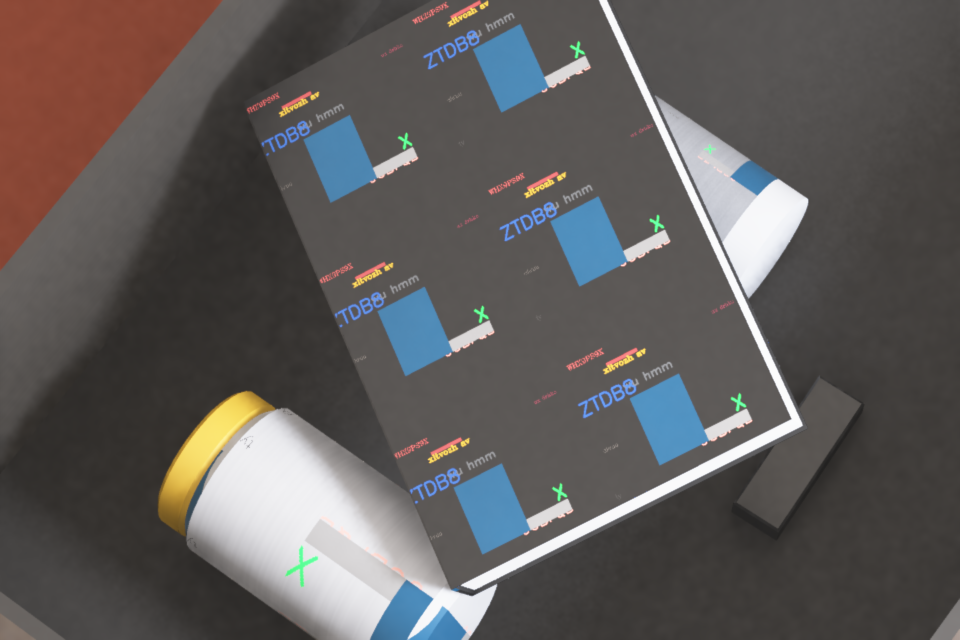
Q: What is the direct line distance between the book @ column 521, row 275 and the jar @ column 310, row 529 (feet)? Number only.
A: 0.5
Q: From the camera, how far is the book @ column 521, row 275 (feet)? Number only.
A: 5.4
Q: Would the jar @ column 310, row 529 be more than 7.1 feet from the camera in this shot? (yes/no)
A: no
